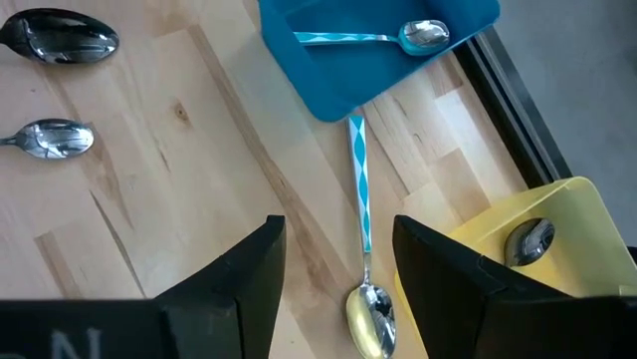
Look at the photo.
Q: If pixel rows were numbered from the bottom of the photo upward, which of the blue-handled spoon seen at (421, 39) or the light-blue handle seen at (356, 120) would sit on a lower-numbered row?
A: the light-blue handle
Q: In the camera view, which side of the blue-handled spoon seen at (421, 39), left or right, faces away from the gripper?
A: right
